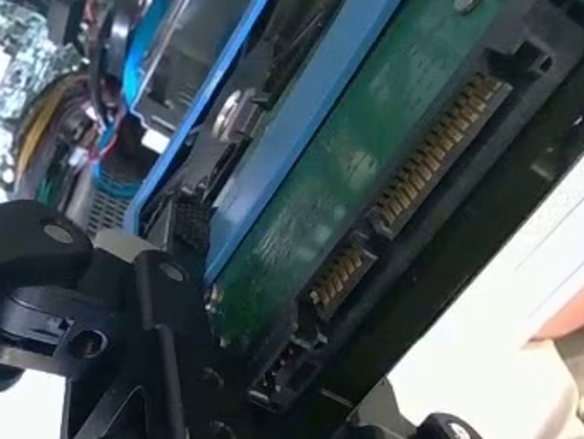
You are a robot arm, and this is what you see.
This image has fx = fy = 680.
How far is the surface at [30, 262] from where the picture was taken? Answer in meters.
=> About 0.091 m from the camera.
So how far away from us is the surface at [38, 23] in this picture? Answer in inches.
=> It's roughly 14.6 in from the lens.
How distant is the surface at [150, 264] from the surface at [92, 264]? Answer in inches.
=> roughly 0.4 in
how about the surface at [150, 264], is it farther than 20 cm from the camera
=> no
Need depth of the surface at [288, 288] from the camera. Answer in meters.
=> Its depth is about 0.110 m.
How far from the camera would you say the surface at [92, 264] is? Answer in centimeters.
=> I'd say 10.7 cm.
